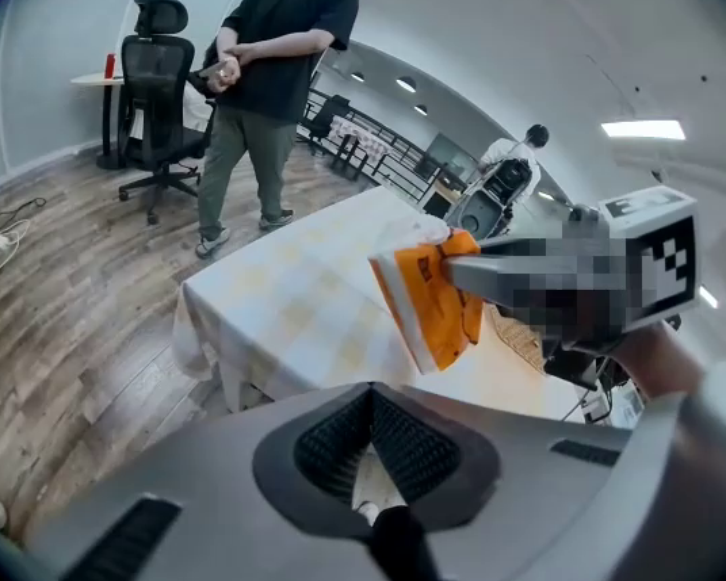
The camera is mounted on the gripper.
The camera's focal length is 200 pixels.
the surface at 522,363 depth (from camera): 46.2cm.
closer to viewer the surface at 312,156 vs the surface at 329,377: The surface at 329,377.
camera proximity the surface at 386,245 vs the surface at 459,161: The surface at 386,245.
deeper object, the surface at 423,451 vs the pack @ 431,298: The pack @ 431,298.
the pack @ 431,298 to the surface at 459,161 dist: 461.4cm.
the surface at 522,363 → the surface at 423,451 length: 59.7cm.
the surface at 538,312 depth value: 12.0cm.
3D distance between the surface at 386,245 and the surface at 538,312: 13.0cm.
